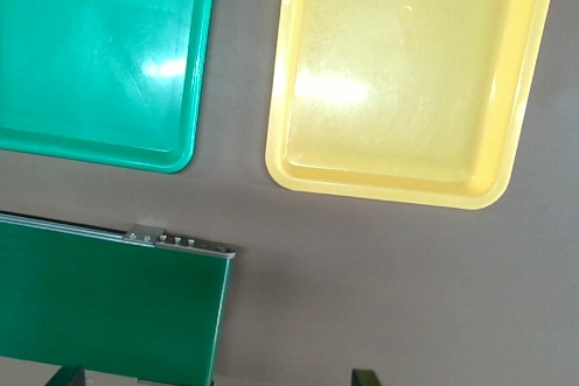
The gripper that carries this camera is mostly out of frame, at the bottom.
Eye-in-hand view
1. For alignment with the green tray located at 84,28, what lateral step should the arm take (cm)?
left 16.6
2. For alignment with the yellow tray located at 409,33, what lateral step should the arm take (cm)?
right 18.0
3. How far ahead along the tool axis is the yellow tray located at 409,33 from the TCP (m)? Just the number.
0.340
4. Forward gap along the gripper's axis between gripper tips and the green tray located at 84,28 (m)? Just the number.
0.347
